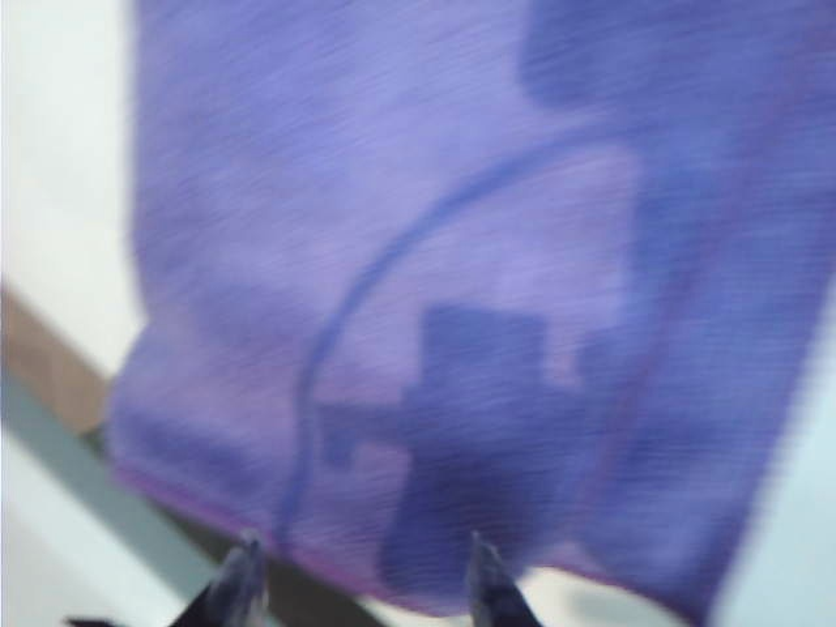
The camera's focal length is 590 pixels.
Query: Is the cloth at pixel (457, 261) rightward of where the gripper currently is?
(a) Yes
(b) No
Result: a
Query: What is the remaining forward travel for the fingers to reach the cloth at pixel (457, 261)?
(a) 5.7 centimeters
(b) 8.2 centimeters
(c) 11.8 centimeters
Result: a
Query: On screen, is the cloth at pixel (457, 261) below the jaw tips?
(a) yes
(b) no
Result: b
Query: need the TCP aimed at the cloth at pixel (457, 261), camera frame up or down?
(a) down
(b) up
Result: b
